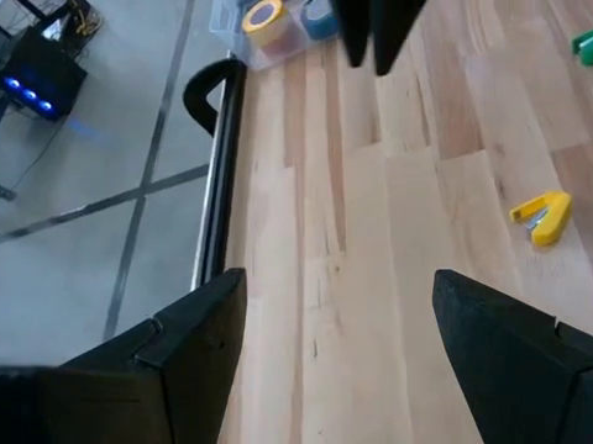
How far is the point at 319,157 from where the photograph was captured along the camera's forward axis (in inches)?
17.10

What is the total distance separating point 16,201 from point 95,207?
0.99 metres

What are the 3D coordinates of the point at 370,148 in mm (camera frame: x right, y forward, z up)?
(75, 405, 75)

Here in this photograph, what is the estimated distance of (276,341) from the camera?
1.178 feet

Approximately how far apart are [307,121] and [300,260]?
0.18 m

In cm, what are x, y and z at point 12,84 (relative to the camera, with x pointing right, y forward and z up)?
(-200.1, 287.7, 97.3)

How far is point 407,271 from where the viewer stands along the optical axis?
0.33m

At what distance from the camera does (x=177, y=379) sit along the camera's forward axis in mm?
61

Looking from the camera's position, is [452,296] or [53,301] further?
[53,301]

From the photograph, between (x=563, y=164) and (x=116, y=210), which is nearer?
(x=563, y=164)

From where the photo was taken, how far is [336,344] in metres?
0.33

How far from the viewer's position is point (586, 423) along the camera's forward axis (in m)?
0.06

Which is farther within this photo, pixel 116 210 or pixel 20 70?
pixel 20 70

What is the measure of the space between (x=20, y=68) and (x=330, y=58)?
3212mm

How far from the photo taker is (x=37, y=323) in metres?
2.08

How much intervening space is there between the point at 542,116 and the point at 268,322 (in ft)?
0.98

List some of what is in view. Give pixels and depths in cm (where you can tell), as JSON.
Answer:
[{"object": "table", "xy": [337, 322], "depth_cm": 33.8}, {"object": "yellow tape roll", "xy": [262, 15]}]

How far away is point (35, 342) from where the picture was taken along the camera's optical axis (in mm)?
2019
